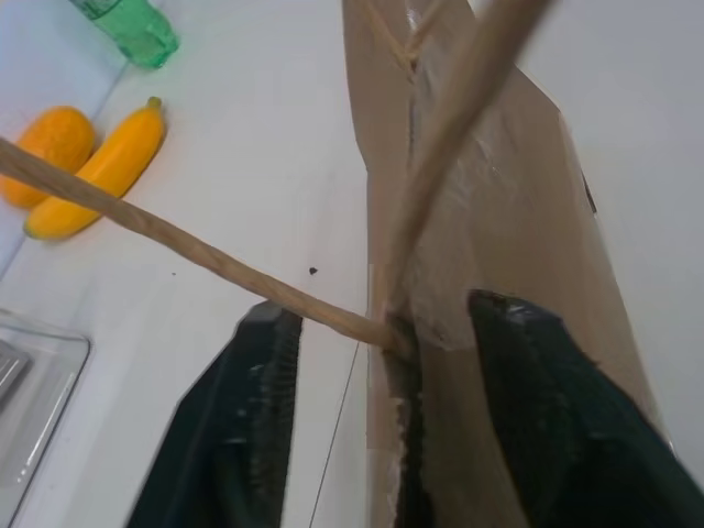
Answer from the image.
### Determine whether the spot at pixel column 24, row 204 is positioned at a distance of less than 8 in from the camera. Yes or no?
No

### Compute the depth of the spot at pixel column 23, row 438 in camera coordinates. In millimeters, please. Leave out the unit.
304

